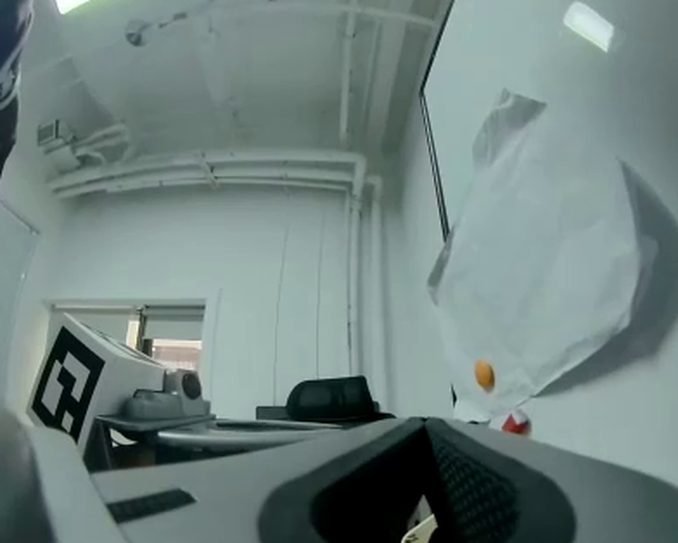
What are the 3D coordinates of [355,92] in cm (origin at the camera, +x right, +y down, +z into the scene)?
(6.5, -168.9, 226.9)

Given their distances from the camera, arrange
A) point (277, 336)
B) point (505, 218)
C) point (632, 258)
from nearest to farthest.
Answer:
point (632, 258) → point (505, 218) → point (277, 336)

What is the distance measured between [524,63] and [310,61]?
2602mm

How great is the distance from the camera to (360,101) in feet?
7.692

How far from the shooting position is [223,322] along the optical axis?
2.088 metres

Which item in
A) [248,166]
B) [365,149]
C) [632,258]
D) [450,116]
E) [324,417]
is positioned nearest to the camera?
[632,258]

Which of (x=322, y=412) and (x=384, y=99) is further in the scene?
(x=384, y=99)

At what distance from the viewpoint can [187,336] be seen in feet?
7.403

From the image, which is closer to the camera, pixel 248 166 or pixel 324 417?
pixel 324 417

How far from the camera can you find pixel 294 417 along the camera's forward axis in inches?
39.48

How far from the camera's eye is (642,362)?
0.066 metres

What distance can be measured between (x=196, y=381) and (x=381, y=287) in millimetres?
2018

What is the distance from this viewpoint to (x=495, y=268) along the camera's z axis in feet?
0.681

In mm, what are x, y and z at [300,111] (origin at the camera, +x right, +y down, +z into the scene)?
(-472, -1632, 2586)

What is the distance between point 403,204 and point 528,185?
2.329 metres

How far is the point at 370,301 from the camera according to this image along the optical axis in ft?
6.824

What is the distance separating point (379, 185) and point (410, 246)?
663 mm

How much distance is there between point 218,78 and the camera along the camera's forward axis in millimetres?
2222

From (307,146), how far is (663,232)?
3.071 metres

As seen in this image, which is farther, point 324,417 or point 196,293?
point 196,293

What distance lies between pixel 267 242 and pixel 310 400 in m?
1.613

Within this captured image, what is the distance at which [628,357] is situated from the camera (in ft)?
0.245

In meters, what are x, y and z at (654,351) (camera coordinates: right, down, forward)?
(0.142, 0.037, 0.060)
